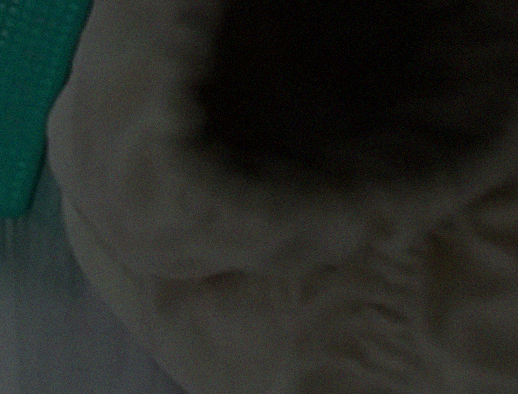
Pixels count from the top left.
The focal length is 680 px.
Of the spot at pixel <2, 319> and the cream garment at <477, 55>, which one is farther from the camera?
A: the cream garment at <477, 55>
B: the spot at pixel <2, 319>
B
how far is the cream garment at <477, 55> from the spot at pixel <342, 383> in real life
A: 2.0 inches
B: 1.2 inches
A
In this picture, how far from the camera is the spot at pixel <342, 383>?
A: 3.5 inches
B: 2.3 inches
A
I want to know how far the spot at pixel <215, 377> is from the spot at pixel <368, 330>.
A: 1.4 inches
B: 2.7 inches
A
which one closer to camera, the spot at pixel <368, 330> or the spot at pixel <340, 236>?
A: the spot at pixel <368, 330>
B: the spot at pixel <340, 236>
B
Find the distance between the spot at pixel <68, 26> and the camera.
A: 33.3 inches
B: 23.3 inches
B
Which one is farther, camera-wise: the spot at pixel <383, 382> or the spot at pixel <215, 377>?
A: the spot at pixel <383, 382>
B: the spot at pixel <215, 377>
B
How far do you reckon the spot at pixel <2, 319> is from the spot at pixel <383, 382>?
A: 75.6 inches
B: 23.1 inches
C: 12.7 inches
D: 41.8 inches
B
